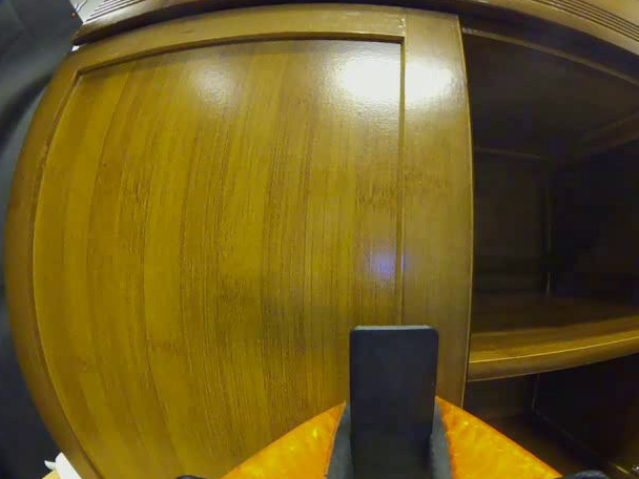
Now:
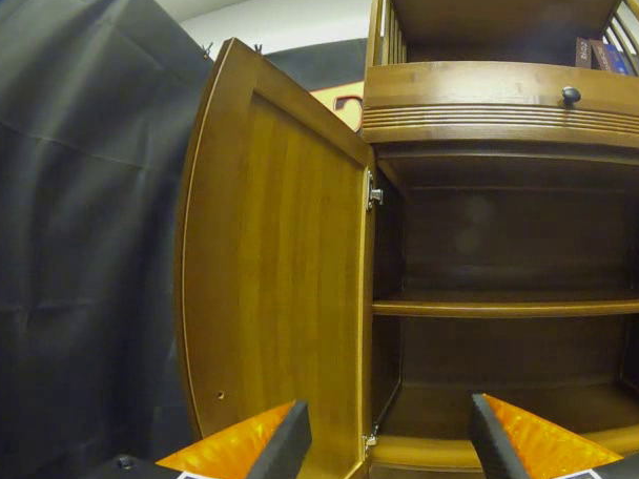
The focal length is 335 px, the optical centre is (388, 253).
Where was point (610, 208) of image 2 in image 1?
[513, 176]
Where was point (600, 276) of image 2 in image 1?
[496, 273]
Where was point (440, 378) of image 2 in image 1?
hidden
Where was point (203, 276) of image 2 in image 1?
moved
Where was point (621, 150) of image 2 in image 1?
[557, 28]
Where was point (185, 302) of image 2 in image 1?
moved
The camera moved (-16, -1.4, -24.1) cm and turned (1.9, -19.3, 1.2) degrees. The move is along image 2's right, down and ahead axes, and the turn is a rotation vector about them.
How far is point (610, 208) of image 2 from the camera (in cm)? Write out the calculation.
In image 1: (513, 176)
Lens distortion: too large to triangulate
Depth ≈ 65.9 cm
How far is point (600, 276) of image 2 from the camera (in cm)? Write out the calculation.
In image 1: (496, 273)
Lens distortion: too large to triangulate
Depth ≈ 67.3 cm
